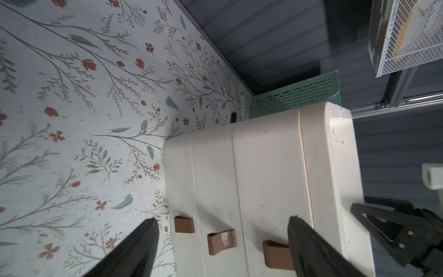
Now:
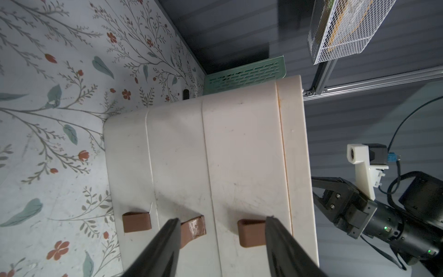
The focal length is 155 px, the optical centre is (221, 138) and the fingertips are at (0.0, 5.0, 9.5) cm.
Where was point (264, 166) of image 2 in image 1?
[289, 192]
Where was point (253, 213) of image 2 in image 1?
[277, 236]
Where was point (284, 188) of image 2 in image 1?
[309, 216]
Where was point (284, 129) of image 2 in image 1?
[307, 158]
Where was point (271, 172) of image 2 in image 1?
[295, 198]
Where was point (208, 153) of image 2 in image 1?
[238, 175]
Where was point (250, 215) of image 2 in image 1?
[275, 238]
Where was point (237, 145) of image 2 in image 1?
[263, 171]
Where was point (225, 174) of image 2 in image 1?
[254, 194]
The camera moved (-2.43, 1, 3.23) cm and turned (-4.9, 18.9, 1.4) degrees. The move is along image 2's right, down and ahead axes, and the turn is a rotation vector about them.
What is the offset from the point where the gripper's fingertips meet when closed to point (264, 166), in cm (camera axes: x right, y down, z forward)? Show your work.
Same point in image 1: (289, 192)
Lens distortion: small
Without the rotation = (289, 192) rotated by (4.9, -18.9, -1.4) degrees = (234, 173)
Disparity in x = 234 - 264 = -30 px
Pixels from centre = 234 - 221 = 13 px
Depth = (focal length · move right - pixels from centre · move ahead) / disparity = (155 · (-2.43) - 13 · 3.23) / (-30) = (-376.65 - 41.99) / (-30) = -418.64 / (-30) = 14.0 cm
Right of the camera = (x - centre x) · depth / focal length = (264 - 221) · 14.0 / 155 = 3.9 cm
Down from the camera = (y - centre y) · depth / focal length = (166 - 138) · 14.0 / 155 = 2.5 cm
From the fingertips = (right, down, depth) - fingertips = (3.9, 2.5, 14.0) - (0.0, 5.0, 9.5) = (3.9, -2.5, 4.5) cm
Between the fingers? no
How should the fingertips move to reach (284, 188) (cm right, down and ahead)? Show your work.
Same point in image 1: (309, 216)
Lens distortion: small
Without the rotation = (309, 216) rotated by (4.9, -18.9, -1.4) degrees = (250, 191)
Disparity in x = 250 - 284 = -34 px
Pixels from centre = 250 - 221 = 29 px
Depth = (focal length · move right - pixels from centre · move ahead) / disparity = (155 · (-2.43) - 29 · 3.23) / (-34) = (-376.65 - 93.67) / (-34) = -470.32 / (-34) = 13.8 cm
Right of the camera ≈ 5.7 cm
Down from the camera ≈ 4.2 cm
From the fingertips = (right, down, depth) - fingertips = (5.7, 4.2, 13.8) - (0.0, 5.0, 9.5) = (5.7, -0.8, 4.3) cm
Between the fingers? no
